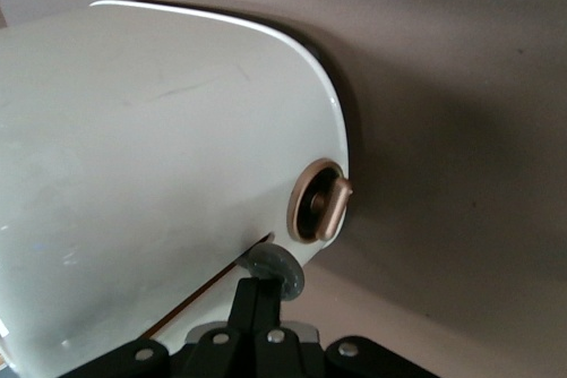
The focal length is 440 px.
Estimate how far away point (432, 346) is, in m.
0.251
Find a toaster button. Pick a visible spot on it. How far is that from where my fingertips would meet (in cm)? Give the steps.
Where the fingertips would meet: at (264, 297), depth ≈ 15.5 cm
Toaster button: at (274, 267), depth ≈ 15.6 cm
Ahead = object depth - fingertip depth = 15.6 - 15.5 = 0.1 cm
Right of the fingertips ≈ 0.4 cm
Down from the fingertips ≈ -1.0 cm
Total distance = √(ahead² + right² + down²) = √(0.1² + 0.4² + (-1.0)²) = 1.1 cm
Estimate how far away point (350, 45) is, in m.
0.200
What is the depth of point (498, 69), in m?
0.163
